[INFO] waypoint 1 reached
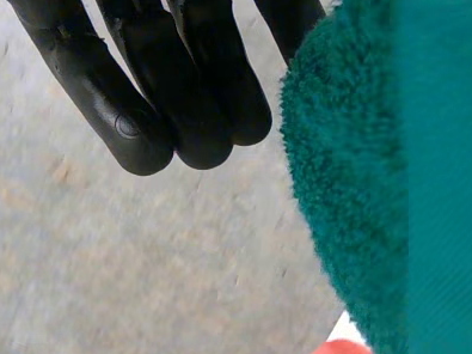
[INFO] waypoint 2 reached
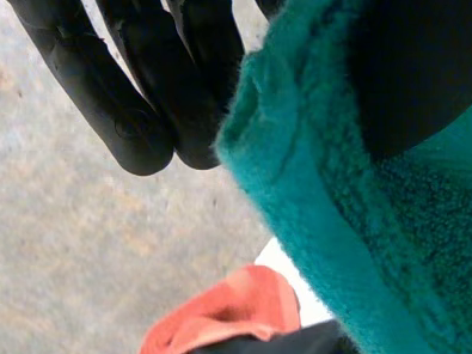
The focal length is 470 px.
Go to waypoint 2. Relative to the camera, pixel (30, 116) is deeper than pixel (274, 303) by 77 mm.
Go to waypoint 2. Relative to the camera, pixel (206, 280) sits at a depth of 665 mm.
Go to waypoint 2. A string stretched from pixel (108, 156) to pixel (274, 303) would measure 280 mm.
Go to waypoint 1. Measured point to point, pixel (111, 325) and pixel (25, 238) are 150 mm apart.
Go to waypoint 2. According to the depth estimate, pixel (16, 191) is 584 mm from the camera.
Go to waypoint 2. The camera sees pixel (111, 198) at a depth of 615 mm.
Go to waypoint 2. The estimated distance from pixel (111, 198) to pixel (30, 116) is 140 mm.
